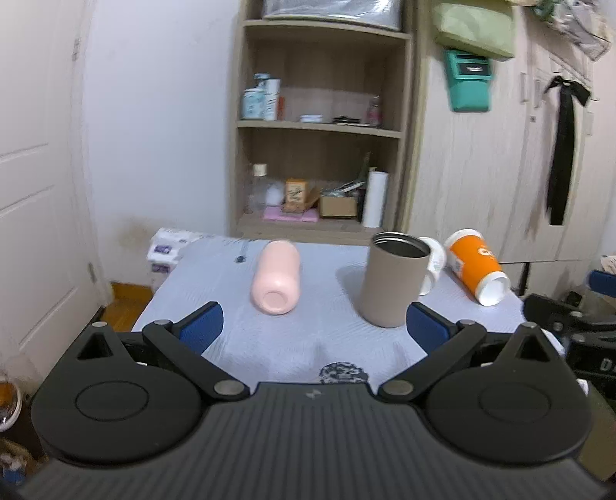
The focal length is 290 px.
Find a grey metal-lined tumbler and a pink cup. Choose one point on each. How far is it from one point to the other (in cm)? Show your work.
Grey metal-lined tumbler: pixel (399, 257), depth ≈ 29.4 cm
Pink cup: pixel (274, 292), depth ≈ 32.9 cm
Difference across the image ≈ 14.1 cm
Depth difference = 32.9 − 29.4 = 3.5 cm
Straight-line distance = √(difference across the image² + depth difference²) = √(14.1² + 3.5²) = 14.5 cm
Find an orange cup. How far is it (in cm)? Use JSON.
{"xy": [471, 259], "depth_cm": 41.9}
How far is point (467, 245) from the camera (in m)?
0.44
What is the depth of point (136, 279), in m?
1.30
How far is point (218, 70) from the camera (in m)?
0.95
